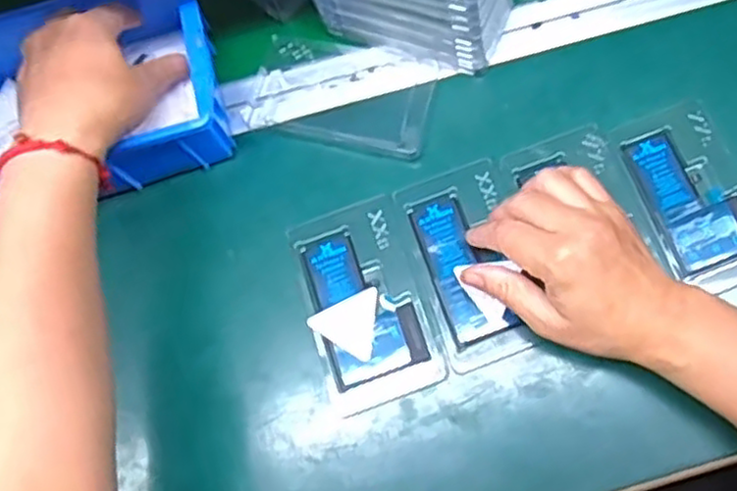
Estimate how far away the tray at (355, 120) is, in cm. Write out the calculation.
Opposite edges: (259, 72), (430, 108)
Actual span: about 12.7 cm
Span in the image = sqrt((430 - 259)^2 + (108 - 72)^2) = 175 px
Focal length: about 700 px
Distance = focal length * actual span / span in the image = 700 * 12.7 / 175 = 50.8 cm
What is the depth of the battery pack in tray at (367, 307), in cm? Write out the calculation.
Opposite edges: (331, 213), (396, 399)
Actual span: about 12.8 cm
Span in the image = sqrt((396 - 331)^2 + (399 - 213)^2) = 197 px
Distance = focal length * actual span / span in the image = 700 * 12.8 / 197 = 45.5 cm
